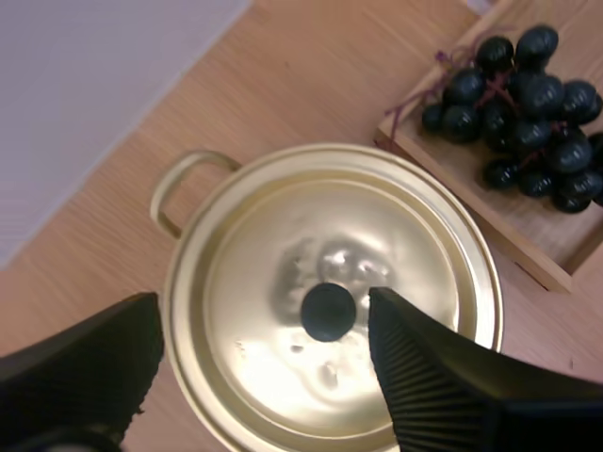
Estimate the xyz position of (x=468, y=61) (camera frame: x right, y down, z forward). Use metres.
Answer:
(0.103, -0.105, 0.233)

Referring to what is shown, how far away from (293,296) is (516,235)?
0.148 meters

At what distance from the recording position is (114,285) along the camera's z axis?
27.3 cm

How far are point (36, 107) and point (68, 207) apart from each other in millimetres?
90

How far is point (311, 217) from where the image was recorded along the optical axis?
0.631 ft

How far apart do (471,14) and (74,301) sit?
1.211 feet

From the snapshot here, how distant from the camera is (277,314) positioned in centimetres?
18.4

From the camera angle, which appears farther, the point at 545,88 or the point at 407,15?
the point at 407,15

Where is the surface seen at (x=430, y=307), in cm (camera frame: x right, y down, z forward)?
(6.1, 4.1, 18.2)

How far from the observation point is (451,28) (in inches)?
10.76

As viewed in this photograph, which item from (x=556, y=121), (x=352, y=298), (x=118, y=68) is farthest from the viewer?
(x=118, y=68)

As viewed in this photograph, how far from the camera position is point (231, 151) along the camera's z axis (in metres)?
0.278

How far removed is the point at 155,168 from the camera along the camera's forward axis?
282mm

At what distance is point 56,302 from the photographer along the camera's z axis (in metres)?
0.275

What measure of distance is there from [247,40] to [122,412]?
27.4 centimetres

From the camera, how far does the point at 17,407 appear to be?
62mm

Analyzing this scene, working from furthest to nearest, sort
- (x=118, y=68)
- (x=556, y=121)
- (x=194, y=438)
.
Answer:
(x=118, y=68) → (x=194, y=438) → (x=556, y=121)

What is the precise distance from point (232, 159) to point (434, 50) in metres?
0.173

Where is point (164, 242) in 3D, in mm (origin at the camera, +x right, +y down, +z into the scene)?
(-108, 13, 275)

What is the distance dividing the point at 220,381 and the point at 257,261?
64 mm

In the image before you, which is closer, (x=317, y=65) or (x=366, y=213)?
(x=366, y=213)

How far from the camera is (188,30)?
0.935ft
